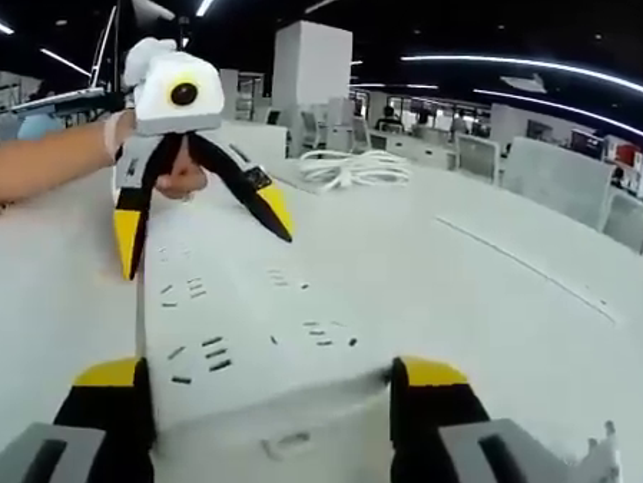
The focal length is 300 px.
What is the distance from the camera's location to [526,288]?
0.238 metres

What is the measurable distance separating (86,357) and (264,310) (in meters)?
0.096

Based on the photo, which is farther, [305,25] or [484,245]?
[305,25]

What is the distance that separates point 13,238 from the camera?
18.5cm

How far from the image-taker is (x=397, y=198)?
1.548ft

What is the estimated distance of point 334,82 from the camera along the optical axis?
458.7cm

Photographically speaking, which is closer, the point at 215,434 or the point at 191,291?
the point at 215,434

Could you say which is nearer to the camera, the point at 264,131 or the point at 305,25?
the point at 264,131

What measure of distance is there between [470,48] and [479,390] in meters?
5.448

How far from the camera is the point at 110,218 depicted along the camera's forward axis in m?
0.267

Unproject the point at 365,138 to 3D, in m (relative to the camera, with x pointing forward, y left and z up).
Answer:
(3.313, -0.536, 1.172)

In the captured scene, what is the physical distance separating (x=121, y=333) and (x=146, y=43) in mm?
225

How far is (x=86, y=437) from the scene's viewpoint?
45 mm

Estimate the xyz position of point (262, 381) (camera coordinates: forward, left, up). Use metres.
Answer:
(0.091, 0.018, -0.047)

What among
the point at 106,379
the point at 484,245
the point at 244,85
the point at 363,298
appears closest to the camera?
the point at 106,379

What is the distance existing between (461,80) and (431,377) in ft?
19.648

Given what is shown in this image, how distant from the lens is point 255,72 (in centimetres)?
523.6

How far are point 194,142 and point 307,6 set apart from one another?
484.6cm

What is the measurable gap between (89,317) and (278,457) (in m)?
0.132

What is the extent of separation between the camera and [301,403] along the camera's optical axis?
93mm

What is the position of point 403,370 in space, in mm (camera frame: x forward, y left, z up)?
(101, -31, -47)

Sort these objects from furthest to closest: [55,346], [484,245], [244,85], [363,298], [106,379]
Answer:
[244,85] → [484,245] → [363,298] → [55,346] → [106,379]

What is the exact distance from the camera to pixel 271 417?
0.091 meters
